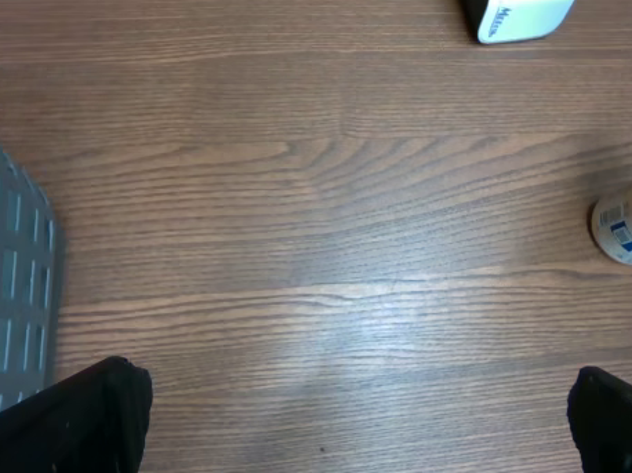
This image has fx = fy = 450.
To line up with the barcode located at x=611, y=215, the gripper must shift right.
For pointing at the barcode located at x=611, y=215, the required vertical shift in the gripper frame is down.
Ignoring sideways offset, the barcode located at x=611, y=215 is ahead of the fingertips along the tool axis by 25.7 cm.
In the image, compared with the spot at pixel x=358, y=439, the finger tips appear higher.
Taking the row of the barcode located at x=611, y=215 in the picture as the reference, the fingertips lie below it.
